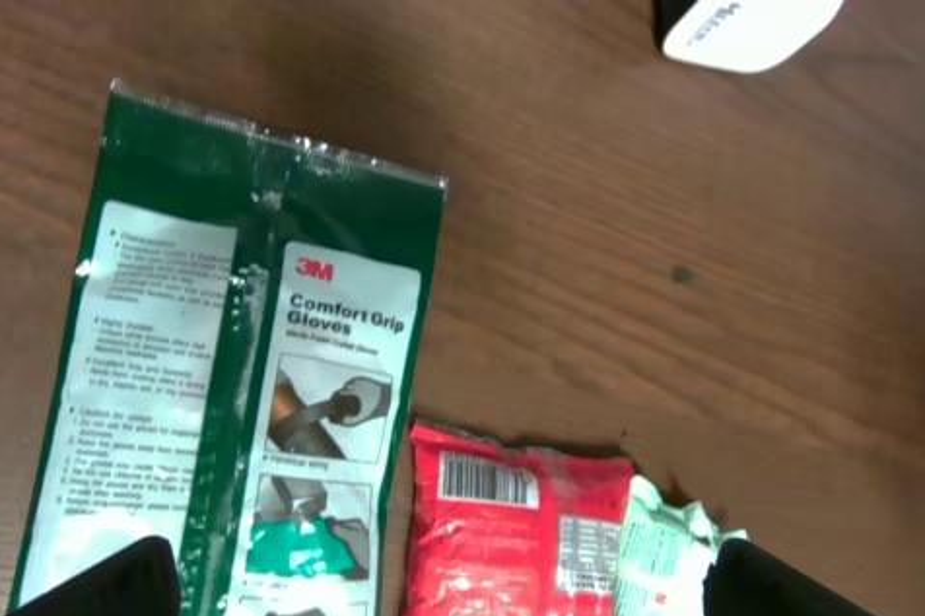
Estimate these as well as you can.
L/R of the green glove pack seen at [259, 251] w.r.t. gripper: Left.
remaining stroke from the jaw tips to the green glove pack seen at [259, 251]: 17.4 centimetres.
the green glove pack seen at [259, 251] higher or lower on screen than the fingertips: Higher.
